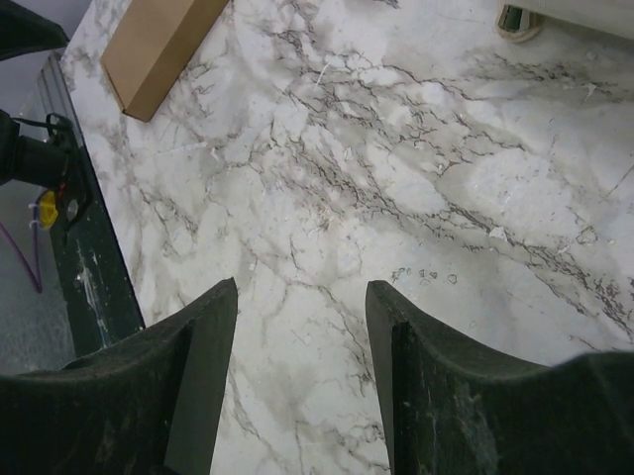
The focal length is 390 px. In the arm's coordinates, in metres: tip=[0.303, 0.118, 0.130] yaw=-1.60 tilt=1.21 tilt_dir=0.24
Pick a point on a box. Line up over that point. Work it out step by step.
Box: at (159, 34)
Spot straight below the gripper: (413, 304)
Gap right in the picture ≈ -0.259 m
Gap up in the picture ≈ 0.308 m
Picture right, in the arm's axes = (cos(yaw), sin(yaw)) = (cos(-1.60), sin(-1.60)) = (-0.029, -1.000)
Picture up, in the arm's axes = (-sin(yaw), cos(yaw)) = (1.000, -0.029)
Move = gap right × picture right + gap up × picture up = -0.259 × (-0.029, -1.000) + 0.308 × (1.000, -0.029) = (0.316, 0.250) m
Target = tip + move = (0.303, 0.118) + (0.316, 0.250) = (0.619, 0.368) m
Distance to move = √(0.316² + 0.250²) = 0.403 m
Lined up before the move (within 0.02 m)? 0.403 ≥ 0.02, so no
